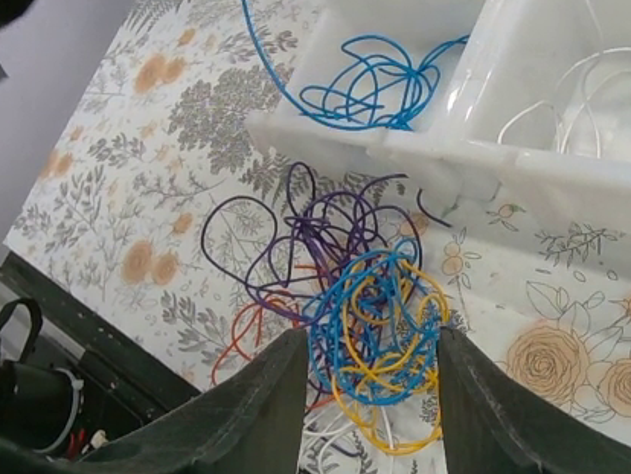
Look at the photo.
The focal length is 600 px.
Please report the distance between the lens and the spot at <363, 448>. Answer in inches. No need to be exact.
13 in or so.

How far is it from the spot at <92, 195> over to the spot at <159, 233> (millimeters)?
approx 135 mm

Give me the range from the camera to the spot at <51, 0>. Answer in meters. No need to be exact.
About 0.72 m.

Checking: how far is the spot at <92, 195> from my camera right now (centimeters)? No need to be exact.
Roughly 61 cm from the viewpoint.

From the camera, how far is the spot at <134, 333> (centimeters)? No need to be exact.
Its depth is about 49 cm.

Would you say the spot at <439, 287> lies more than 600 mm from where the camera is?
No.

